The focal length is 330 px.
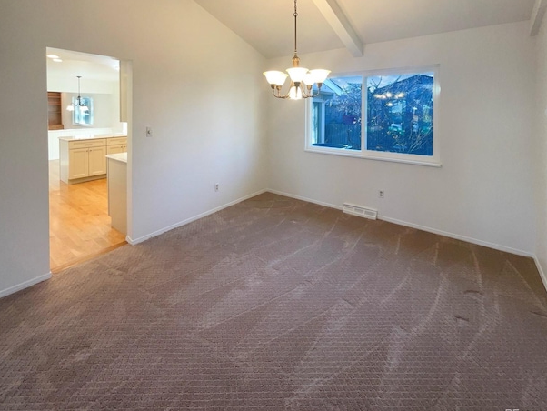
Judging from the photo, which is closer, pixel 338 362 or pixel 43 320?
pixel 338 362

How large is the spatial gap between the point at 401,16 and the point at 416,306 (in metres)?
3.08

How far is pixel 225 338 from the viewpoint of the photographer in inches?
90.0

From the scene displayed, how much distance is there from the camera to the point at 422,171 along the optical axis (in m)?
4.31

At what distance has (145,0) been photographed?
352 centimetres

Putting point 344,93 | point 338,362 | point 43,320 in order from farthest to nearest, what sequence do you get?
point 344,93 → point 43,320 → point 338,362

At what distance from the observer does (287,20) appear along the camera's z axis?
13.7ft

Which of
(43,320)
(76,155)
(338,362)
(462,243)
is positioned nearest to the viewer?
(338,362)

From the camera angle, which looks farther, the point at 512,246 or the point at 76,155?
the point at 76,155

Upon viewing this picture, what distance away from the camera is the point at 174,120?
4.13 m

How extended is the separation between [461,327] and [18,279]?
3.60m

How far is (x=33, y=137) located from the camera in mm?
2796

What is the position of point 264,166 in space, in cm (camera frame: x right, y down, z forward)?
(-16, -71, 603)

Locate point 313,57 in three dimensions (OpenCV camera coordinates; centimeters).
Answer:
(61, -228, 507)

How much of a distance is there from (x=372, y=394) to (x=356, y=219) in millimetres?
3142

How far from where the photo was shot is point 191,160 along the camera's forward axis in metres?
4.50

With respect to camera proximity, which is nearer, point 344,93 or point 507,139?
point 507,139

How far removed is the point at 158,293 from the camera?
2848mm

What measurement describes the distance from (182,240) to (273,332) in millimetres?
2031

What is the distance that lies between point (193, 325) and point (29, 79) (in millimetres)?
2406

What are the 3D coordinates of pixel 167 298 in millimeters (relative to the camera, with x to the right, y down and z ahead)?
(-885, 778, 2766)

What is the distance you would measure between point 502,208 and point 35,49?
4844 mm

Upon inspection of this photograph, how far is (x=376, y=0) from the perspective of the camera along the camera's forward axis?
11.2 ft
